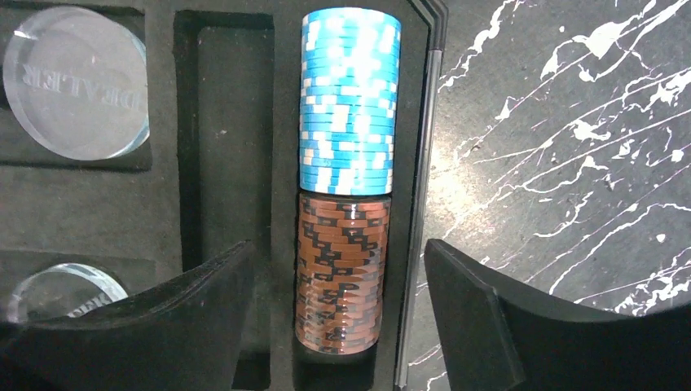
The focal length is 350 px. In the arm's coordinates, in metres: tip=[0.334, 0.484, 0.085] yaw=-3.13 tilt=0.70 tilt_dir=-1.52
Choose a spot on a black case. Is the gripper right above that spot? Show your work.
Black case: at (161, 204)
Where the gripper would land: (341, 244)
Offset right in the image ≈ -0.079 m
Offset up in the image ≈ 0.017 m
Image right, in the arm's axes = (cos(yaw), sin(yaw)) = (cos(-3.13), sin(-3.13)) = (-1.000, -0.012)
Image up, in the arm's axes = (-sin(yaw), cos(yaw)) = (0.012, -1.000)
Move = offset right · image right + offset up · image up = -0.079 · (-1.000, -0.012) + 0.017 · (0.012, -1.000) = (0.079, -0.016) m
Goal = tip + move = (0.334, 0.484) + (0.079, -0.016) = (0.413, 0.468) m
Length of the move = √(0.079² + (-0.016)²) = 0.081 m
Lined up (within 0.02 m)? 0.081 ≥ 0.02, so no
